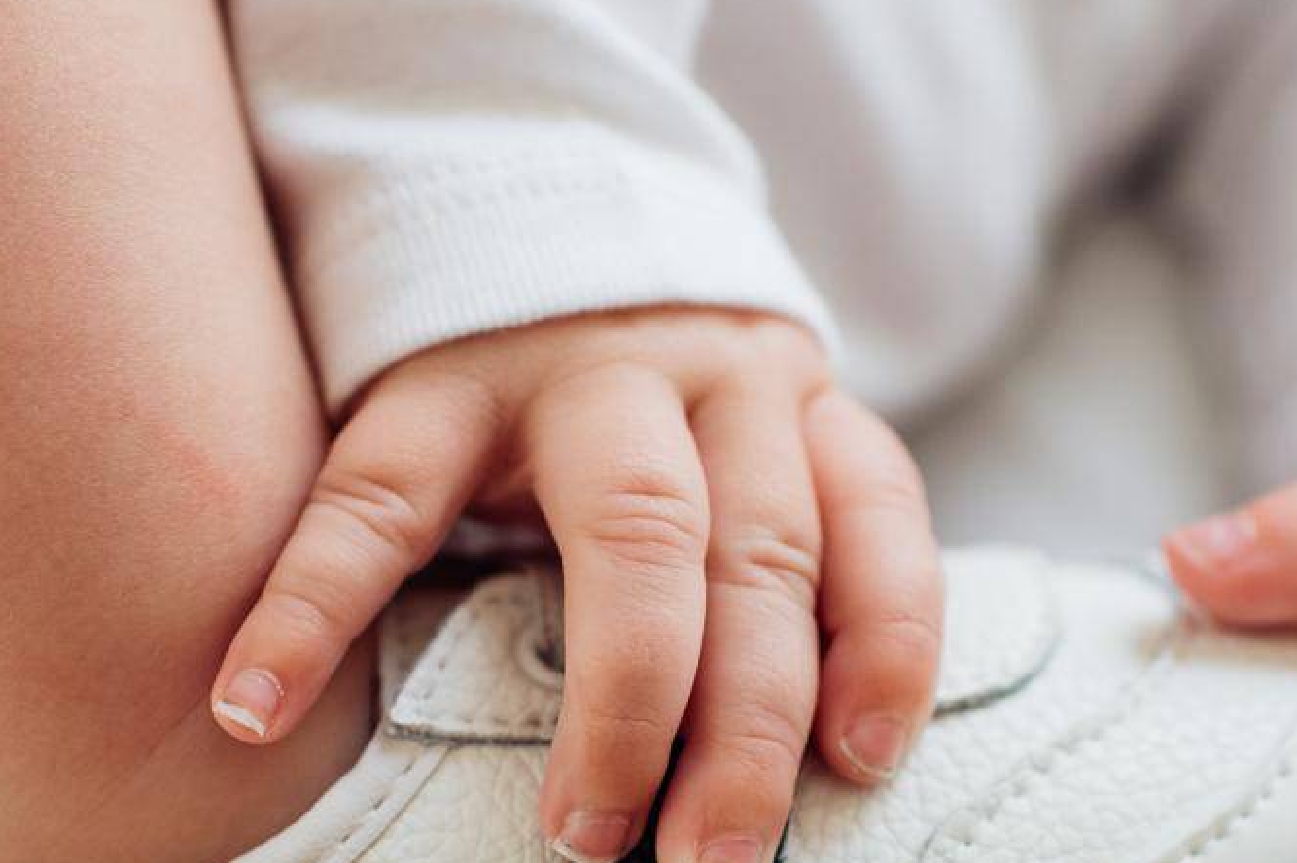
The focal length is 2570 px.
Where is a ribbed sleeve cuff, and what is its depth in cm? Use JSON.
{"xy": [533, 257], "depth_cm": 21.8}
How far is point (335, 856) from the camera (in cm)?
20.8
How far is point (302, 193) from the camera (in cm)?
22.4
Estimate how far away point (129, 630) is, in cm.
20.3
